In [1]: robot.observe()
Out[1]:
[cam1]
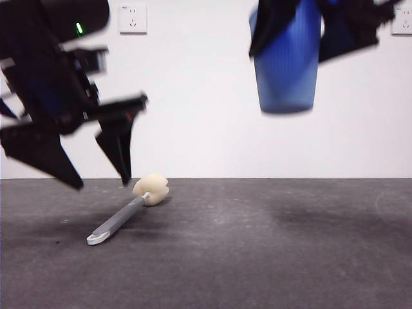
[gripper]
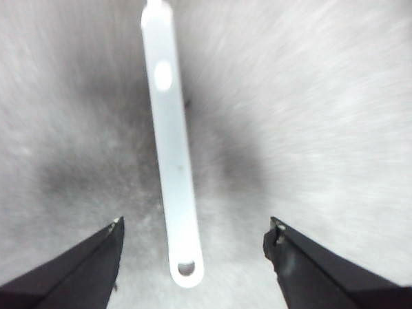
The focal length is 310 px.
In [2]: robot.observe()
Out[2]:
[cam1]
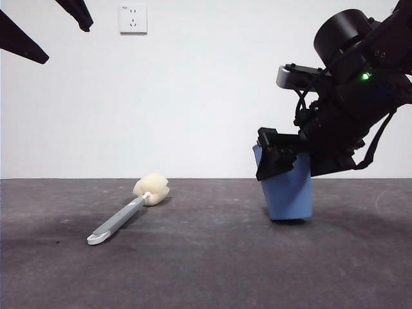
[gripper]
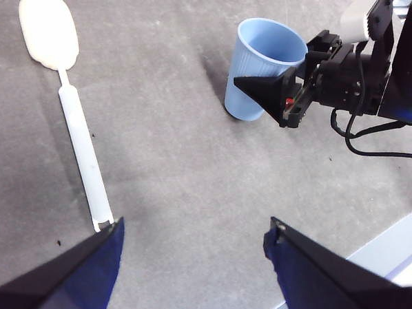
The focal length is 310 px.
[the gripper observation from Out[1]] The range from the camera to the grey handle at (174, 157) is nineteen centimetres.
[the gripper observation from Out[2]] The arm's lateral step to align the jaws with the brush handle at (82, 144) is twelve centimetres left.
